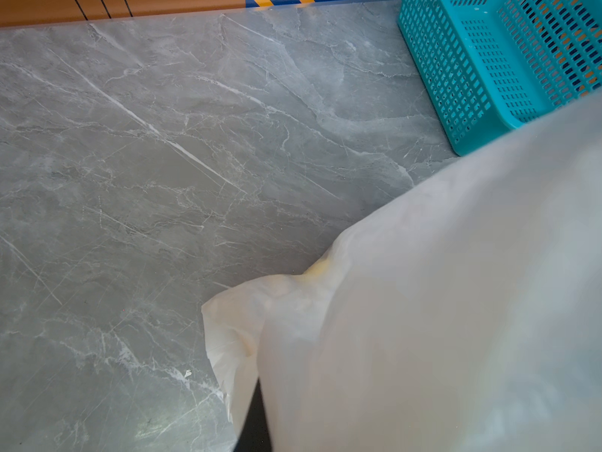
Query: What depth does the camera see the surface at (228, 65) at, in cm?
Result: Estimated at 39.1 centimeters.
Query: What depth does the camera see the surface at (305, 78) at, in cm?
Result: Estimated at 40.8 centimeters.
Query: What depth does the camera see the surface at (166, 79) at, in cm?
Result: Estimated at 36.6 centimeters.
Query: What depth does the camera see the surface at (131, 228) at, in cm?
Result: Estimated at 29.6 centimeters.
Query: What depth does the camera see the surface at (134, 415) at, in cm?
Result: Estimated at 24.5 centimeters.
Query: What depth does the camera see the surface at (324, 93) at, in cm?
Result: Estimated at 40.5 centimeters.
